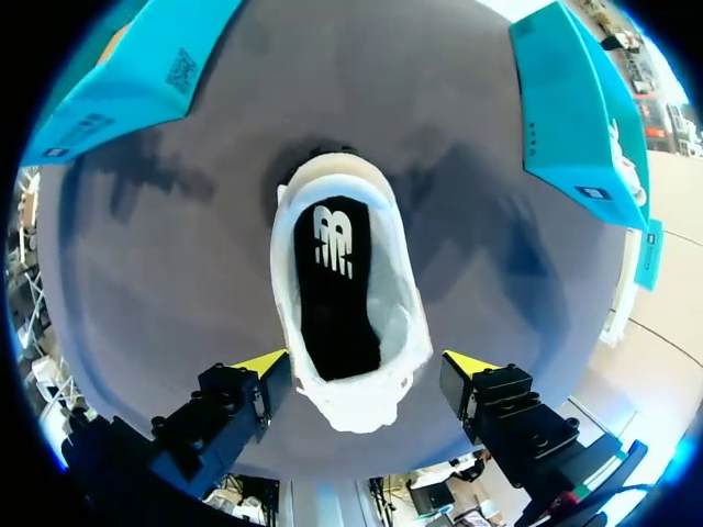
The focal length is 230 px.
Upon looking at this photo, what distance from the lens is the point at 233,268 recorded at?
0.203 metres

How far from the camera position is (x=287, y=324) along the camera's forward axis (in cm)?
13.1

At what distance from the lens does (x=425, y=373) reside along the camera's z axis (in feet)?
0.945

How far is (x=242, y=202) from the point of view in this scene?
189 millimetres

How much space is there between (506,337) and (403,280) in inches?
10.89

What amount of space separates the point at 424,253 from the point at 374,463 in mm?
420

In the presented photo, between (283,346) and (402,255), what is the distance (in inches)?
6.90

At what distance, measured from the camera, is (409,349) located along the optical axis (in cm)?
13.1

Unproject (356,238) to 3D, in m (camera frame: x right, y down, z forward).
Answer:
(-0.008, -0.024, 0.177)

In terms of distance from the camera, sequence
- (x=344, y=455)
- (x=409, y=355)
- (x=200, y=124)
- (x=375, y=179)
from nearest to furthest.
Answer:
1. (x=375, y=179)
2. (x=409, y=355)
3. (x=200, y=124)
4. (x=344, y=455)

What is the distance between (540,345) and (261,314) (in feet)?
1.581

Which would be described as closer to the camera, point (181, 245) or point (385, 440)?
point (181, 245)

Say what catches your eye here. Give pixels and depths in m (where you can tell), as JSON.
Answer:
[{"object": "white shoe", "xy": [352, 318]}, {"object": "black insole", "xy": [335, 280], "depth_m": 0.187}]

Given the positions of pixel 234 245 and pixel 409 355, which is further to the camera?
pixel 234 245

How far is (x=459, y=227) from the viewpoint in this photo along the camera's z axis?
0.240 meters

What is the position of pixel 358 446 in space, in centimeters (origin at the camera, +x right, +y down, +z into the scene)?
(-1.4, 30.2, 31.2)

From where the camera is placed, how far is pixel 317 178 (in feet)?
0.302

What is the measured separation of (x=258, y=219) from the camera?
196 mm
